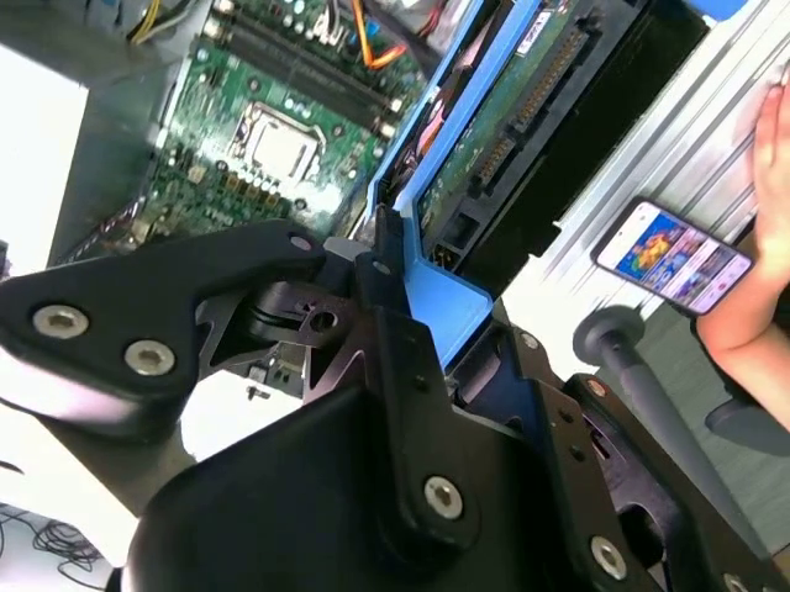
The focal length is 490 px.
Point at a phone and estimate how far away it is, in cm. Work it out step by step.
Position in the image: (651, 247)
Endpoints: (653, 293), (691, 224)
Apparent span = √((691 − 653)² + (293 − 224)²) = 79 px
True span ≈ 7.9 cm
Depth = focal length × true span ÷ apparent span = 490 × 7.9 ÷ 79 = 49.0 cm
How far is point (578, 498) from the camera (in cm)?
7.5
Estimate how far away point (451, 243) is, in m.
0.13
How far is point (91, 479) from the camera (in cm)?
6.1
